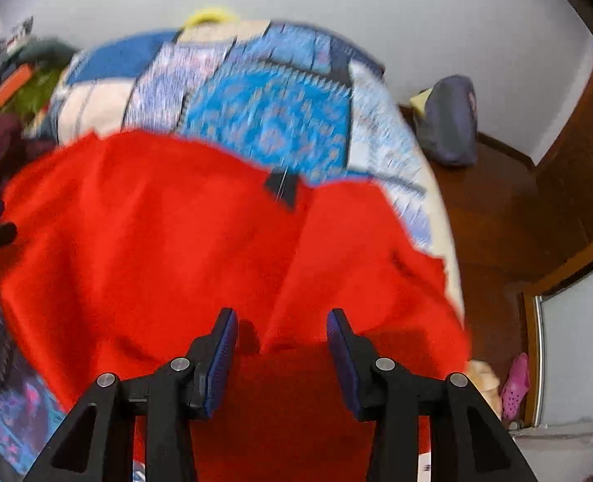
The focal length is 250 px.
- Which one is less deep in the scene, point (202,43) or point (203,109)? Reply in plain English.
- Point (203,109), I think.
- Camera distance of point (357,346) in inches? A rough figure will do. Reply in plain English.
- About 3 inches from the camera.
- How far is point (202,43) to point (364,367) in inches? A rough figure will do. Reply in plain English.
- They're about 24 inches apart.
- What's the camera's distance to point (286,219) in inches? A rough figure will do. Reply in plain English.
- Point (286,219) sits about 8 inches away.
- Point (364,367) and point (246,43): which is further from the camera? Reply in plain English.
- Point (246,43) is further away.
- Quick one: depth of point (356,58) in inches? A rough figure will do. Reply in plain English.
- Roughly 16 inches.
